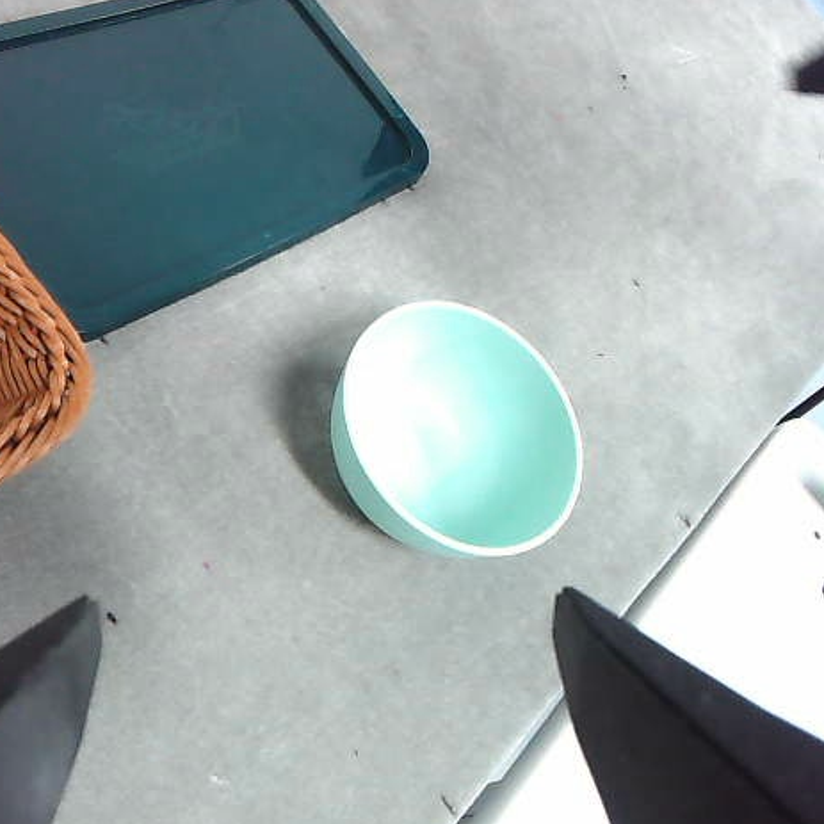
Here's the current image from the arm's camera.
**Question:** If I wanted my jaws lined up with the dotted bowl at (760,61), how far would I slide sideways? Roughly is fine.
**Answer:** not in frame

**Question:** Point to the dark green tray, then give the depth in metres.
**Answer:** (157,143), 0.41 meters

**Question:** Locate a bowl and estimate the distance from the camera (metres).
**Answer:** (461,429), 0.42 meters

